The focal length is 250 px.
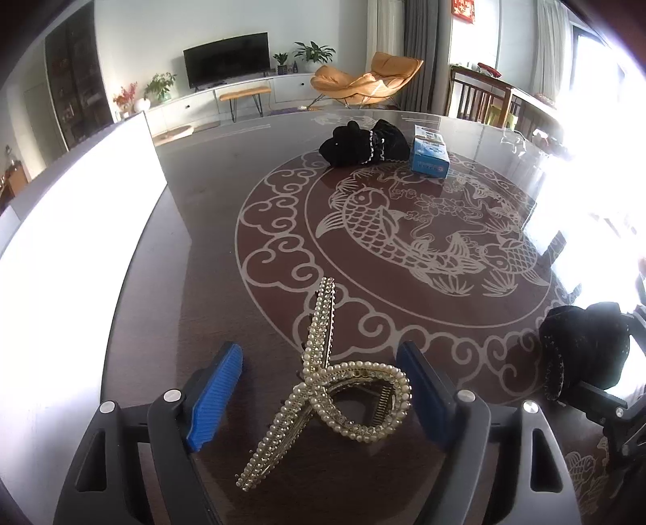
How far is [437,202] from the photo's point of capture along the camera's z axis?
20.6cm

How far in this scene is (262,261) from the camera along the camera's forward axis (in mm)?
164

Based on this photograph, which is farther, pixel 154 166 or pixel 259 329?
pixel 154 166

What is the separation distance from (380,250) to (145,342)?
0.555ft

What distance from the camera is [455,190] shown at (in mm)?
223

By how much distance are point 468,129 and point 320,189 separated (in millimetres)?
449

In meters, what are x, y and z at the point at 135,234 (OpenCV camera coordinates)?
(-0.165, -0.041, 0.180)

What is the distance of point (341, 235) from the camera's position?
7.03 inches

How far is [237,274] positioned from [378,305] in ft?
0.30

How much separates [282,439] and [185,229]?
180 millimetres

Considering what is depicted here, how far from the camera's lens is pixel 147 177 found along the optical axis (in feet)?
0.65

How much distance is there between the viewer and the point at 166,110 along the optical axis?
1759 millimetres

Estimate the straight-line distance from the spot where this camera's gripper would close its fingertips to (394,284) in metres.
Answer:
0.06

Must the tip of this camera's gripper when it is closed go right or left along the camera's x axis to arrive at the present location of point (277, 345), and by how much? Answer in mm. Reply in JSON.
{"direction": "left", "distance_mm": 21}

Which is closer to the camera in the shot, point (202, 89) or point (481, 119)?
point (481, 119)

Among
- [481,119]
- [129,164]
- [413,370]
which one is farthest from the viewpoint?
[481,119]

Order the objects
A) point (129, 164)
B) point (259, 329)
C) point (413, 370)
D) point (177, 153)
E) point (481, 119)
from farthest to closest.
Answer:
point (481, 119)
point (177, 153)
point (129, 164)
point (259, 329)
point (413, 370)

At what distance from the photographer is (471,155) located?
29.6cm

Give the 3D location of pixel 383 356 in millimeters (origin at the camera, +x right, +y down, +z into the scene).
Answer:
(34, 40, 122)

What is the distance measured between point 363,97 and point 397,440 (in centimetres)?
196.2

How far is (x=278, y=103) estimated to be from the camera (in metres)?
2.05

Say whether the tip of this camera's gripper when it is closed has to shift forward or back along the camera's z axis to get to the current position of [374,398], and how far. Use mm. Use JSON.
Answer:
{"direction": "back", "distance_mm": 22}

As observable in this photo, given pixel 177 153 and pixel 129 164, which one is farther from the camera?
pixel 177 153

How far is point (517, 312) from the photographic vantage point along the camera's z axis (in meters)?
0.13

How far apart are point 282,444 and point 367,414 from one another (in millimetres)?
43

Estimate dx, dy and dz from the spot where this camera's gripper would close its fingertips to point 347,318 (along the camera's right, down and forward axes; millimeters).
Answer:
(17, -13, 6)

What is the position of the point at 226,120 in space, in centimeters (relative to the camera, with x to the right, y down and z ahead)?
(-91.1, -160.1, 201.8)
